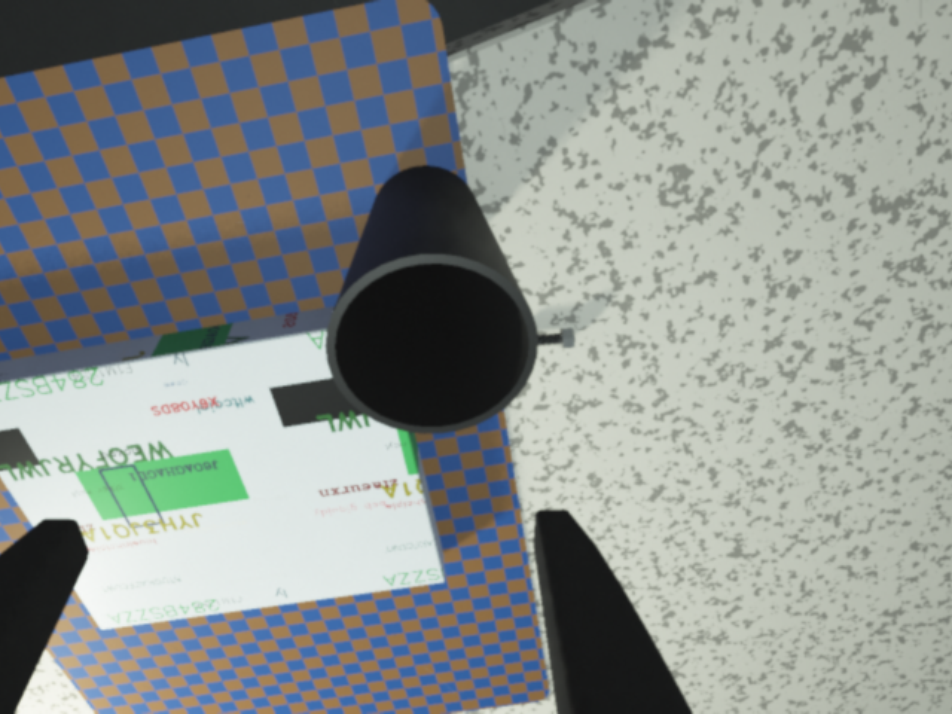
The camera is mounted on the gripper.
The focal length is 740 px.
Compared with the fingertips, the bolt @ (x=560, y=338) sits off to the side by 8.1 centimetres right.
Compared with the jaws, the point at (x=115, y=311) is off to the left.
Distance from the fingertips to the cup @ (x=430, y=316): 19.0 centimetres.
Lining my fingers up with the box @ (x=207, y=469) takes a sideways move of 9.5 centimetres left.
